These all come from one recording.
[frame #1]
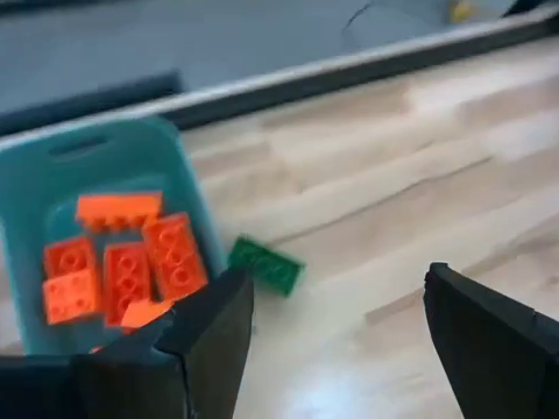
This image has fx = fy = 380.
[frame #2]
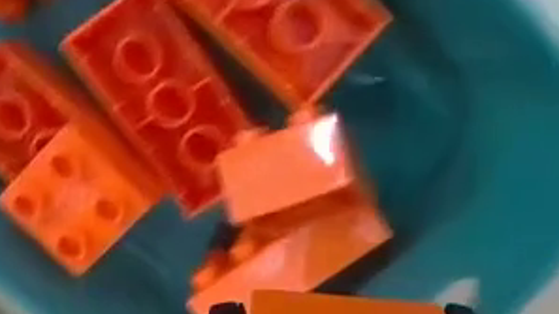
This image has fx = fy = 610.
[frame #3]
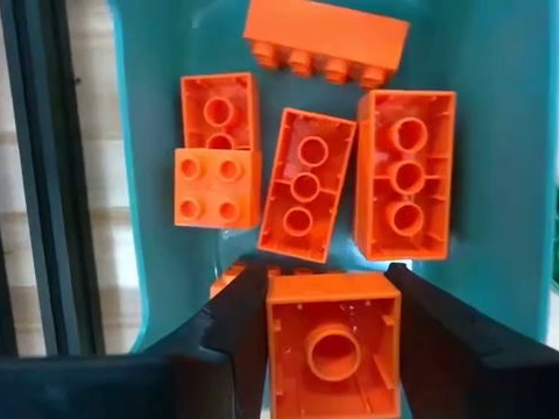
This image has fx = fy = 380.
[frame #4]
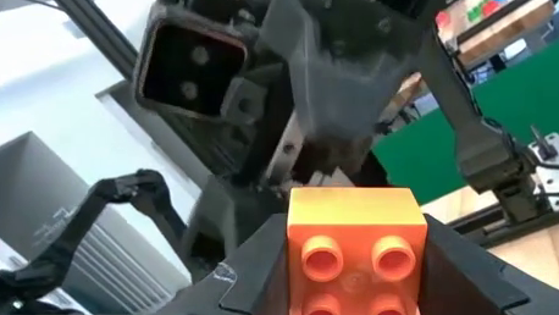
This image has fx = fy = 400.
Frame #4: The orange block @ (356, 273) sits nine centimetres from the camera.
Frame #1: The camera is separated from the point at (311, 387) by thirty-two centimetres.
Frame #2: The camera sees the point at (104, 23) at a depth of eighteen centimetres.
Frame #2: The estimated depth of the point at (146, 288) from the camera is twenty-one centimetres.
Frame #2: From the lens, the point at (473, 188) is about eighteen centimetres away.
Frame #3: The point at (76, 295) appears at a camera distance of twenty centimetres.
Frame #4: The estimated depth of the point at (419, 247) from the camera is nine centimetres.
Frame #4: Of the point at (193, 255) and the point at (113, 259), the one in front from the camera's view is the point at (193, 255).
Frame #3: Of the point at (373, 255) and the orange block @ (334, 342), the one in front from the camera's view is the orange block @ (334, 342).
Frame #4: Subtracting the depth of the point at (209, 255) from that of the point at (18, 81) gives three hundred eighty centimetres.
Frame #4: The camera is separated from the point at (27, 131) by three hundred eighty-eight centimetres.
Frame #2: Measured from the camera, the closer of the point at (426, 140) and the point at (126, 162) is the point at (126, 162).
